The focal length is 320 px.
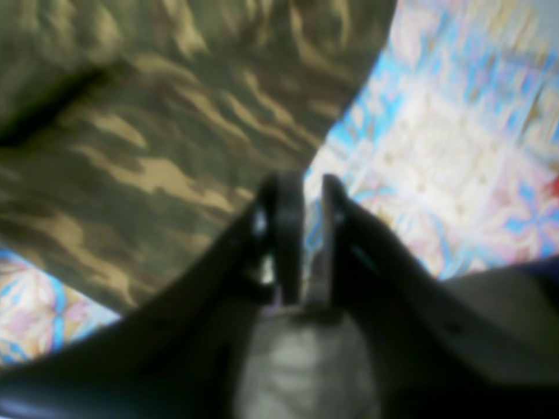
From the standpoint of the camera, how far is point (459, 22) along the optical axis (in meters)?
0.258

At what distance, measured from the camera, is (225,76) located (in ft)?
0.757

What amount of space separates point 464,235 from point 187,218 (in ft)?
0.615

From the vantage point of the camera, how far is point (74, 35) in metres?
0.220

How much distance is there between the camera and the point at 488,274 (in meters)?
0.208

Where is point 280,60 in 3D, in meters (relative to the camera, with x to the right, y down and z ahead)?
(0.002, -0.110, 0.236)

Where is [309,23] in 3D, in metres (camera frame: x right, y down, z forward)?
(0.023, -0.141, 0.241)

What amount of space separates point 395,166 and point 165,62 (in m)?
0.177

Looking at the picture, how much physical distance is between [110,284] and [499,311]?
0.248 meters

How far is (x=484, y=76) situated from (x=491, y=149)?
0.065m

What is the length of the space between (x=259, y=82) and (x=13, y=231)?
17.7 centimetres

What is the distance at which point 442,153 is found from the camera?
0.228m

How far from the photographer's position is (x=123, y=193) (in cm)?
20.7

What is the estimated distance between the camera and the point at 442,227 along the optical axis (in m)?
0.214

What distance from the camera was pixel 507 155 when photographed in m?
0.230

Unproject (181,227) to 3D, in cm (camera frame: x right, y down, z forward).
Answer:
(-6.1, 1.1, 20.6)

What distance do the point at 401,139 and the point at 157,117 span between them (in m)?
0.171

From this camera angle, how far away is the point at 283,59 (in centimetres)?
23.7
